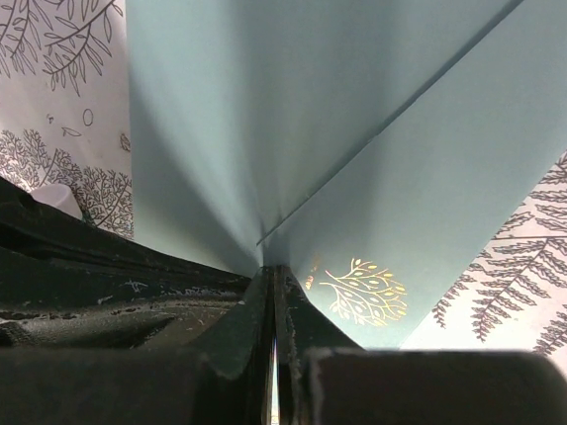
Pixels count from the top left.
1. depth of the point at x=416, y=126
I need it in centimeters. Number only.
10.2
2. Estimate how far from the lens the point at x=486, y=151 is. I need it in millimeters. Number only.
100
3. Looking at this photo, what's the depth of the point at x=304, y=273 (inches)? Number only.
5.7
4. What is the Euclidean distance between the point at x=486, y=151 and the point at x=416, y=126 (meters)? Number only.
0.017
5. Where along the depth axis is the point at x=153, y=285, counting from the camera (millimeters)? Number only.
123
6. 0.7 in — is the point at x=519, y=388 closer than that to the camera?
nope
